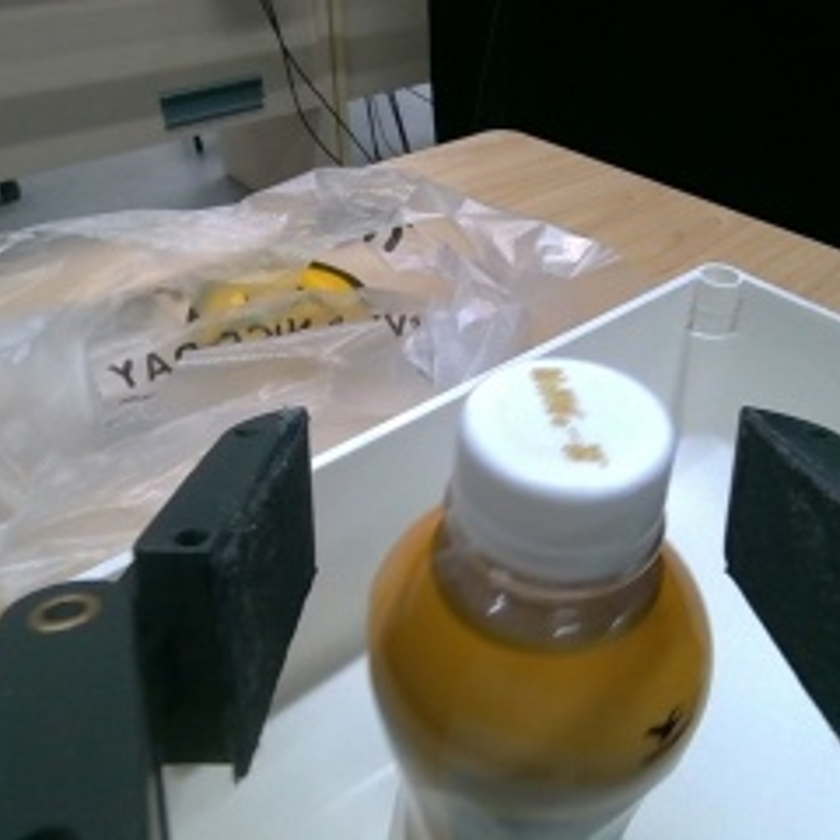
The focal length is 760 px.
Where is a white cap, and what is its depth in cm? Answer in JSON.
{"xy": [558, 498], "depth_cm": 8.0}
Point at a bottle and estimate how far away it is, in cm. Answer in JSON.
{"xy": [540, 645], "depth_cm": 8.8}
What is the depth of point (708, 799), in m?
0.228
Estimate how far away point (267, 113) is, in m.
1.568
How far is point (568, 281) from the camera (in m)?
0.343
